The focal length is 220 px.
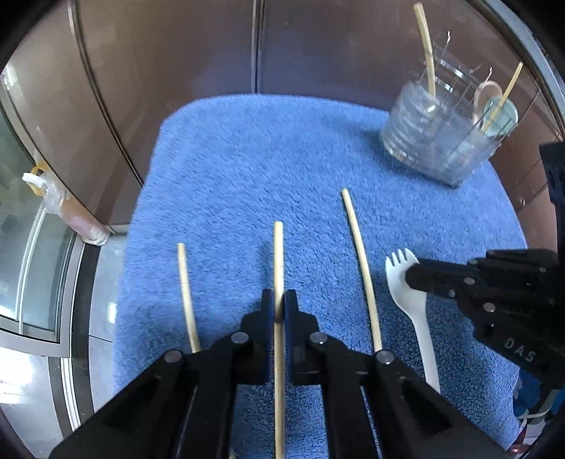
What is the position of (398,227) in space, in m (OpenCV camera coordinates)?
(0.107, -0.009, 0.176)

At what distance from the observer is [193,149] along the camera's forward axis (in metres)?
0.196

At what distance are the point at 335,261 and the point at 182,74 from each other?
299 mm

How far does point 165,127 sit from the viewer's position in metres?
0.212

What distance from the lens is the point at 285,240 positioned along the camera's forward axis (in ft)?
0.532

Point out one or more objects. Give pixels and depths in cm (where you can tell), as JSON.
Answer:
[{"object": "clear utensil holder", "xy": [441, 141]}, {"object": "blue towel", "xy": [247, 170], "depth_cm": 18.9}]

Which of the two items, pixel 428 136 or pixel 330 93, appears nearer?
pixel 428 136

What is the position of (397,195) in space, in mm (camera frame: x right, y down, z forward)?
(118, -42, 193)

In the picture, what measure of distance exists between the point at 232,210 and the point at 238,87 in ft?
0.656

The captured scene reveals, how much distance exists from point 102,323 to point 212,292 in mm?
688

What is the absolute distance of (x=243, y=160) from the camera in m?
0.194

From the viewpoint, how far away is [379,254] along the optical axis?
0.163m

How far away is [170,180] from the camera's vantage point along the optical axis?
17.8 centimetres

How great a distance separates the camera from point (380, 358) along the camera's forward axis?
61mm

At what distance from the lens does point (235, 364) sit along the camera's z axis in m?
0.064

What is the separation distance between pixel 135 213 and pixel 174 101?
20.0 cm

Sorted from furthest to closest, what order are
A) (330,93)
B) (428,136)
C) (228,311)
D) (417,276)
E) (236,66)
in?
(330,93)
(236,66)
(428,136)
(228,311)
(417,276)

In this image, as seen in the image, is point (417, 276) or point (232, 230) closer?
point (417, 276)
